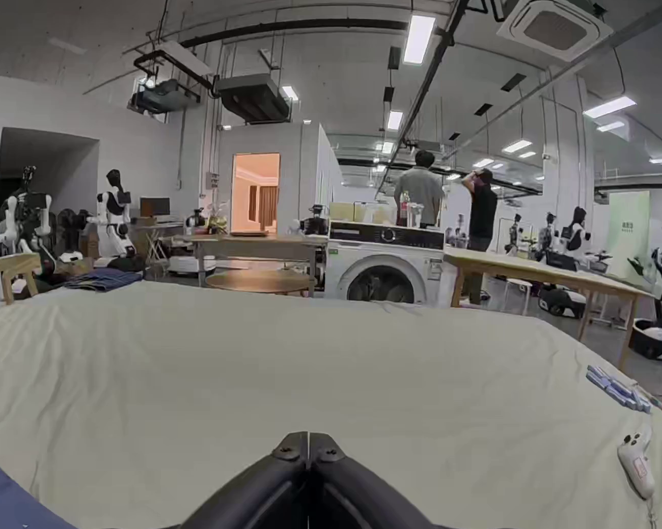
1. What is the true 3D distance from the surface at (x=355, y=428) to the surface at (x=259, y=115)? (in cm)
Roughly 649.0 cm in a straight line.
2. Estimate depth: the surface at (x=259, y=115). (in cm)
563.4 cm or so.
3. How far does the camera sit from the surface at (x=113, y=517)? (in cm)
It's about 14.0 cm away.
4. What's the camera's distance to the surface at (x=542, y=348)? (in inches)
Close to 26.2 in.
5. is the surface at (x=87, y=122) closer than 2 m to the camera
No.
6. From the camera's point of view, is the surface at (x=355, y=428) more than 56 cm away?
No.
